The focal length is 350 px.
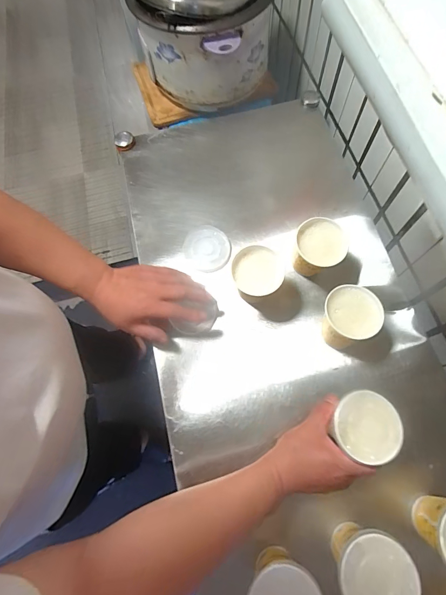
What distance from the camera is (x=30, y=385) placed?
33.7cm

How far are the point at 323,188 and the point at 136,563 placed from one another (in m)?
0.62

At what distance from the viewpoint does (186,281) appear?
51.5 cm

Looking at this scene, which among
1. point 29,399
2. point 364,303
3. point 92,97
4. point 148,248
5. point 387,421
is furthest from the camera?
point 92,97

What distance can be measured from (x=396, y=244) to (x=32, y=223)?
602mm

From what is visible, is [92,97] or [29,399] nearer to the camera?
[29,399]

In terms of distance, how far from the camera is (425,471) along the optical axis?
60.4cm

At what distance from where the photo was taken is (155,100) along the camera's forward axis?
82.6cm

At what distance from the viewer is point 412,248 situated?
610mm

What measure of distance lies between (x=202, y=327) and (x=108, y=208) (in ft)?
2.90

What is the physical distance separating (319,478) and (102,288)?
1.185 ft

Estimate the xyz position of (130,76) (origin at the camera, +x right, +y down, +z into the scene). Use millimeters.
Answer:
(-391, -953, 1389)

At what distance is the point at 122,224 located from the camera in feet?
4.09

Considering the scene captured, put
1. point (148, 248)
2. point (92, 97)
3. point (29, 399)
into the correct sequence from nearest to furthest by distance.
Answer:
point (29, 399), point (148, 248), point (92, 97)

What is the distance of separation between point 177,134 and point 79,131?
3.069 ft

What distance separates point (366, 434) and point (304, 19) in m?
0.95

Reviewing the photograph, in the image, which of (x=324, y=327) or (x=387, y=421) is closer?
(x=387, y=421)

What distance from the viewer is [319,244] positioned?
501 mm

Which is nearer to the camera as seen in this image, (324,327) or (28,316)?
(28,316)

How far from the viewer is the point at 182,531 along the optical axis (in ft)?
1.20

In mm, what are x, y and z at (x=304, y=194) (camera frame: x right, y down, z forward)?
(165, -211, 664)

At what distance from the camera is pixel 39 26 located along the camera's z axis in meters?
1.60

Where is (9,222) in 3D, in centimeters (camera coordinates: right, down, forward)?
(-24.6, -9.1, 40.1)
